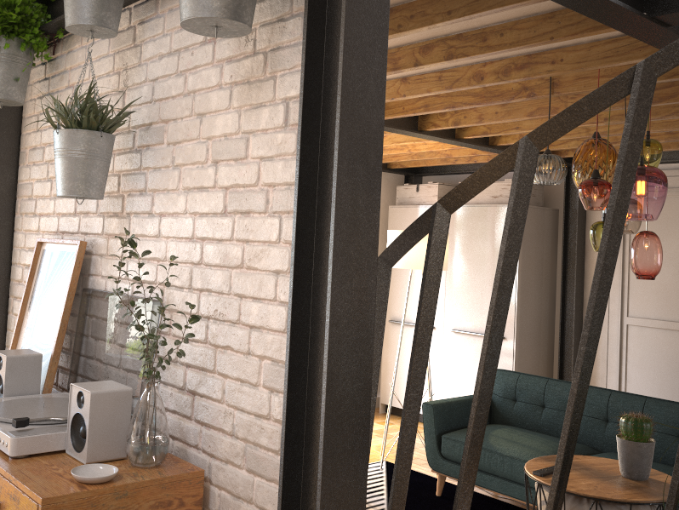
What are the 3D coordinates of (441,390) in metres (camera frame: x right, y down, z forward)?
(0.90, 1.20, 6.81)

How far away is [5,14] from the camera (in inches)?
110

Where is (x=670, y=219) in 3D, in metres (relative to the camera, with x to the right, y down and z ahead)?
(2.56, -0.28, 5.91)

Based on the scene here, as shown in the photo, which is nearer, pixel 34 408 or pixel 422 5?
pixel 34 408

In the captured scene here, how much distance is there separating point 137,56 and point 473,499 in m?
3.69

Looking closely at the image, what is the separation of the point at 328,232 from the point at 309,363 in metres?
0.29

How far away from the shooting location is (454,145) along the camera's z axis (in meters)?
5.45

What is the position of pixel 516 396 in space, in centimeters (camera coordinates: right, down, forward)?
(119, 95, 519)

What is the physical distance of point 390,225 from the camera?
733 cm

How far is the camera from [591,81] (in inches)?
142

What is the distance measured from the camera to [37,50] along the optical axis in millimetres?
2894

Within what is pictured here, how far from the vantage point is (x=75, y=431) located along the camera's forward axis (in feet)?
6.74

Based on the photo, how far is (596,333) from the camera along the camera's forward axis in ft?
4.78

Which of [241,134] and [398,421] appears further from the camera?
[398,421]

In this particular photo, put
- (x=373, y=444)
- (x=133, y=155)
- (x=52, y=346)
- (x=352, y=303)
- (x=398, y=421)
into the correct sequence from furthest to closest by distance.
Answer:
(x=398, y=421)
(x=373, y=444)
(x=52, y=346)
(x=133, y=155)
(x=352, y=303)

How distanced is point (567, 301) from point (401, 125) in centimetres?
247

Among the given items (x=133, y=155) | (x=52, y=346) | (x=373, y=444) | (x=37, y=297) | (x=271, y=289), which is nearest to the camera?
(x=271, y=289)

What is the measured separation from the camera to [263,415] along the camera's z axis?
1.87 m

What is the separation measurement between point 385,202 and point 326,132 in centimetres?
599

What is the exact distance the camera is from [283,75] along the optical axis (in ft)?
6.08

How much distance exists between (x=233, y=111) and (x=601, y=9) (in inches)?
48.3

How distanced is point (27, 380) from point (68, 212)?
25.8 inches

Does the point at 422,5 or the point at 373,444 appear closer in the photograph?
the point at 422,5
